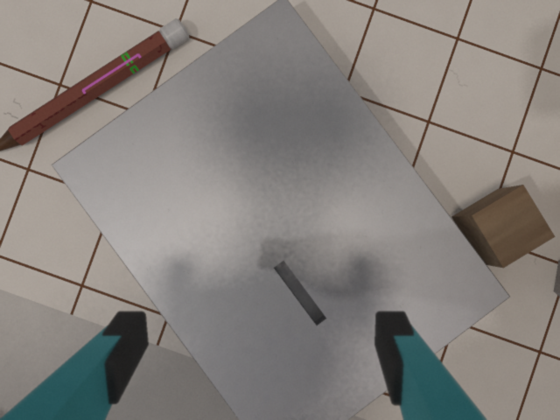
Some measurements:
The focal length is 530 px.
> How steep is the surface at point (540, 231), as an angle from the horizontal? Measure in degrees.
0
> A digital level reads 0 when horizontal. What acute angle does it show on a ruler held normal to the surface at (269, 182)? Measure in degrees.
90
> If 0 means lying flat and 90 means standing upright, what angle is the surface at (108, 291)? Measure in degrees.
0
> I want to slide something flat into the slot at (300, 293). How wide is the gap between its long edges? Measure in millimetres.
5
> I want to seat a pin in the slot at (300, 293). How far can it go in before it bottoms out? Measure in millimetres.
10
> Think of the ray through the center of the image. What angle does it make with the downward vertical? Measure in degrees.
2
